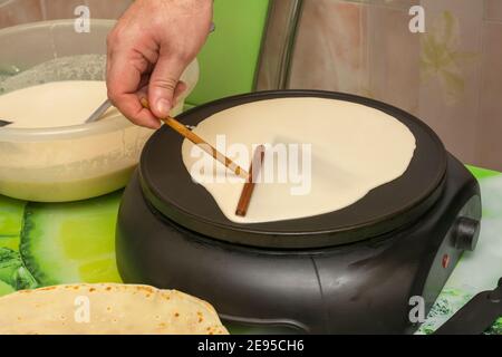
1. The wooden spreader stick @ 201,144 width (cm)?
0.8 cm.
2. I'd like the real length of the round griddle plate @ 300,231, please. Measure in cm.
28.3 cm.
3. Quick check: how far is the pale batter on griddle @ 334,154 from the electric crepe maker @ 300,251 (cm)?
16.3 cm.
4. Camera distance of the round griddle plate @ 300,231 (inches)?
38.4 in.
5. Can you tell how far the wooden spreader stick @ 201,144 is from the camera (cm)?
109.5 cm.
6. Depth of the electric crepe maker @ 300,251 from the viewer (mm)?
982 mm.
